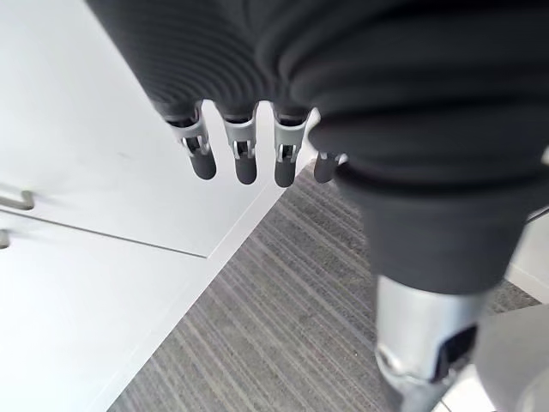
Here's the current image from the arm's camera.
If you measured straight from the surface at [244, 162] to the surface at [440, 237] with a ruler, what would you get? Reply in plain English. roughly 135 millimeters
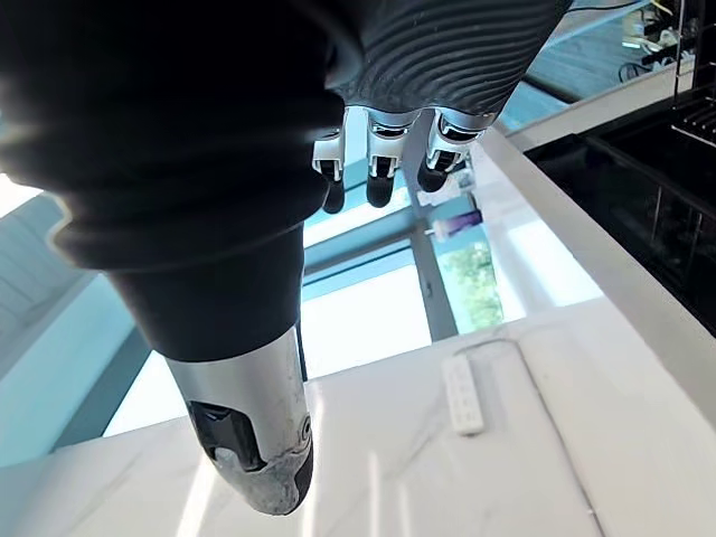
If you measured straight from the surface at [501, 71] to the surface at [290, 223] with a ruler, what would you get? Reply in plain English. roughly 81 millimeters
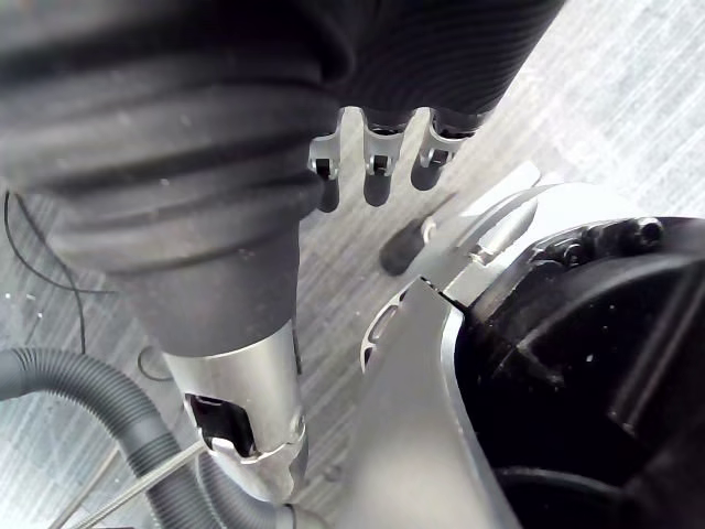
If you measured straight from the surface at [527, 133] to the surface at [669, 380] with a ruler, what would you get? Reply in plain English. roughly 524 millimeters
